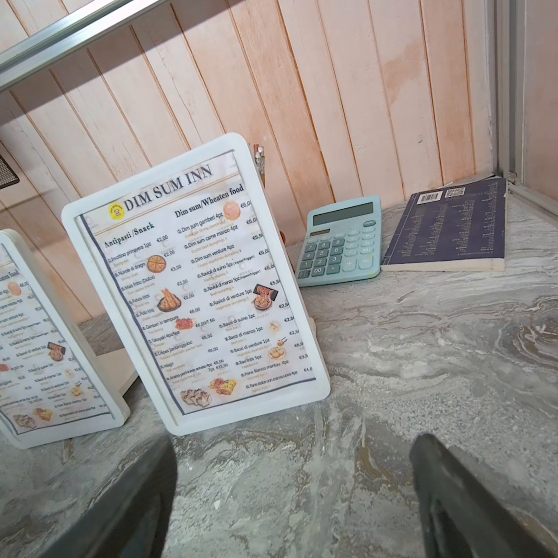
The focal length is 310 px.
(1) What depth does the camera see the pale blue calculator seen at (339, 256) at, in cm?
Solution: 43.4 cm
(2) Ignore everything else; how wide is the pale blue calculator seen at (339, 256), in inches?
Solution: 4.7 in
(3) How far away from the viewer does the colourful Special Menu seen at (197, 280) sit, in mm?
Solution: 276 mm
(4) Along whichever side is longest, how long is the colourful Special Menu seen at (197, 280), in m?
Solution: 0.197 m
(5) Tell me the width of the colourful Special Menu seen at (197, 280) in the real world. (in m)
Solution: 0.137 m
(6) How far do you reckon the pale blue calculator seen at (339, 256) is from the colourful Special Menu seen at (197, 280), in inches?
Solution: 8.6 in
